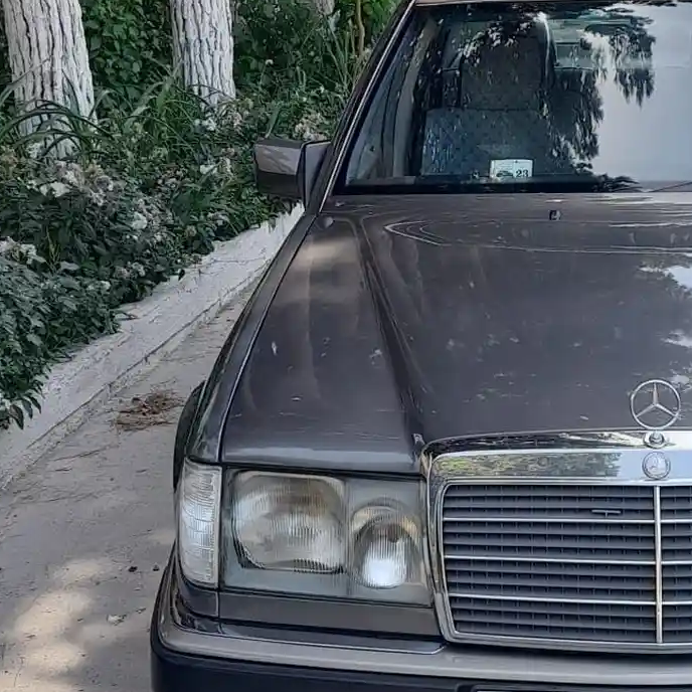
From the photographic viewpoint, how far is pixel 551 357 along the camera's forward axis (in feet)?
9.93

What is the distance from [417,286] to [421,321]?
0.22 m

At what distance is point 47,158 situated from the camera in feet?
25.5

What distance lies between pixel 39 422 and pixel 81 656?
1782 millimetres

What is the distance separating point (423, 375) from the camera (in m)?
3.04

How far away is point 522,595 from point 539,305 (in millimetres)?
730

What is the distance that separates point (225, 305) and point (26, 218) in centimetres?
122

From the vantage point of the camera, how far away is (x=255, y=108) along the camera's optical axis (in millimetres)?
10573

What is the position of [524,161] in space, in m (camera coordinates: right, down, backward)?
(0.47, -0.48, -4.20)

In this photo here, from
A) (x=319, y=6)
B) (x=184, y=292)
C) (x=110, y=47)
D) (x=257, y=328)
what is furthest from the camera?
(x=319, y=6)

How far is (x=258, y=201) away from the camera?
9160 mm

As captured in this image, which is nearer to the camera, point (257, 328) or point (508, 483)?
point (508, 483)

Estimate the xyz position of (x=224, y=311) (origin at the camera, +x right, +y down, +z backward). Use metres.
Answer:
(-0.58, -0.17, -7.97)

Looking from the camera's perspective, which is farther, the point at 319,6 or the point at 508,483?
the point at 319,6

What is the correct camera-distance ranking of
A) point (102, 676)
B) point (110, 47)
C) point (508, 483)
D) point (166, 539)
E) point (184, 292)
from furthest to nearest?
1. point (110, 47)
2. point (184, 292)
3. point (166, 539)
4. point (102, 676)
5. point (508, 483)

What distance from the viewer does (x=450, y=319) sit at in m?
3.28

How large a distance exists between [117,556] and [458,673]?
2.35 metres

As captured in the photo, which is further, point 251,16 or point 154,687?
point 251,16

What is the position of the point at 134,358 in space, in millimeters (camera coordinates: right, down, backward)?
(-880, 51, -6916)

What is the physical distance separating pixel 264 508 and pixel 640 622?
0.71 m

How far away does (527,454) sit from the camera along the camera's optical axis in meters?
2.74

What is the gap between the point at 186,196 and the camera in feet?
27.2

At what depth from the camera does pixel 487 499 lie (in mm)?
2770
